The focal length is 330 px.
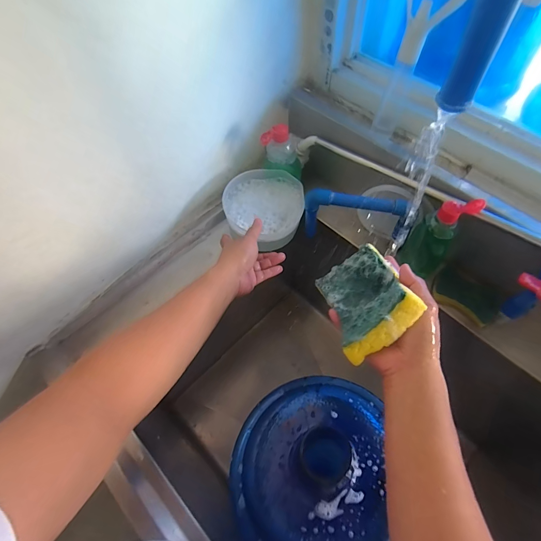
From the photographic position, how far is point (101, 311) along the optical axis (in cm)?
57.1

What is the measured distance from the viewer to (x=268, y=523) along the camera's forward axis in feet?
1.302

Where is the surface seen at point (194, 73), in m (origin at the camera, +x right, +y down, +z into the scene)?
(-0.108, -0.281, 0.468)

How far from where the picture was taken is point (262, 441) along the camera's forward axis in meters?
0.453

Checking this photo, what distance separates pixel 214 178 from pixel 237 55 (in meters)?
0.206

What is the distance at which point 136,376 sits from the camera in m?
0.327

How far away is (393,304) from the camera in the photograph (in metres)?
0.335

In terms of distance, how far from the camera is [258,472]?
0.428 m

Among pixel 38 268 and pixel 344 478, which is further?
pixel 38 268

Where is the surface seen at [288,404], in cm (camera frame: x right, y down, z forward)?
(2.7, 19.6, 47.9)

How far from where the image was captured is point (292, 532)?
0.380 metres

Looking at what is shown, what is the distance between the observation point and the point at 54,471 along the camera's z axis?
0.794ft

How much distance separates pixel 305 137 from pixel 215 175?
0.185 m

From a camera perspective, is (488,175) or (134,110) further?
(488,175)

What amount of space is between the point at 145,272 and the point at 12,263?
0.198 metres

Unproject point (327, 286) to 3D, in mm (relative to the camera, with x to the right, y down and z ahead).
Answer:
(79, 21, 441)

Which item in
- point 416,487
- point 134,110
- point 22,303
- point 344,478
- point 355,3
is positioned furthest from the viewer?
point 355,3

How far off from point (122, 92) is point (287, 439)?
48.7 cm

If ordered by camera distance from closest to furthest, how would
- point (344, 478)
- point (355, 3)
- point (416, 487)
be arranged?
1. point (416, 487)
2. point (344, 478)
3. point (355, 3)

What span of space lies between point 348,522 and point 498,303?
0.386 meters

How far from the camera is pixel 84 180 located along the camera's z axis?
1.442 feet

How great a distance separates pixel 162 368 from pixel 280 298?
0.605m
